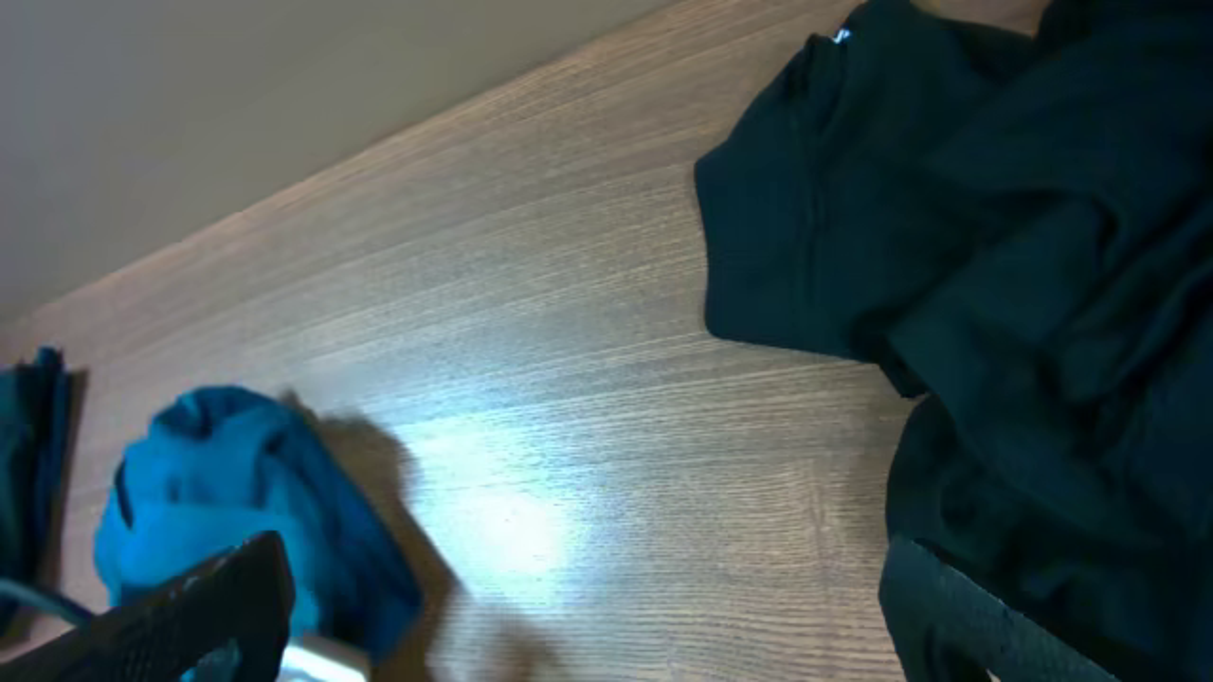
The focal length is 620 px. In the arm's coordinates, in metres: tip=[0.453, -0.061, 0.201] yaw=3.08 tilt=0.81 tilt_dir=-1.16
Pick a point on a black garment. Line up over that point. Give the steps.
Black garment: pixel (954, 180)
Going straight down, the gripper lands at: (801, 529)
Gap right in the image ≈ 0.074 m
Gap up in the image ≈ 0.129 m
Image right, in the arm's axes = (cos(yaw), sin(yaw)) = (cos(3.08), sin(3.08)) = (-0.998, 0.062)
Image up, in the arm's axes = (-sin(yaw), cos(yaw)) = (-0.062, -0.998)
Move = gap right × image right + gap up × image up = 0.074 × (-0.998, 0.062) + 0.129 × (-0.062, -0.998) = (-0.082, -0.124) m
Target = tip + move = (0.453, -0.061) + (-0.082, -0.124) = (0.371, -0.185) m
Length of the move = √((-0.082)² + (-0.124)²) = 0.149 m
Lined up already (within 0.02 m)? 0.149 ≥ 0.02, so no
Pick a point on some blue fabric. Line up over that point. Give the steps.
Blue fabric: pixel (230, 474)
Going straight down, the gripper lands at: (801, 529)
Gap right in the image ≈ -0.293 m
Gap up in the image ≈ 0.025 m
Image right, in the arm's axes = (cos(yaw), sin(yaw)) = (cos(3.08), sin(3.08)) = (-0.998, 0.062)
Image up, in the arm's axes = (-sin(yaw), cos(yaw)) = (-0.062, -0.998)
Move = gap right × image right + gap up × image up = -0.293 × (-0.998, 0.062) + 0.025 × (-0.062, -0.998) = (0.291, -0.043) m
Target = tip + move = (0.453, -0.061) + (0.291, -0.043) = (0.744, -0.104) m
Length of the move = √(0.291² + (-0.043)²) = 0.294 m
Lined up already (within 0.02 m)? 0.294 ≥ 0.02, so no
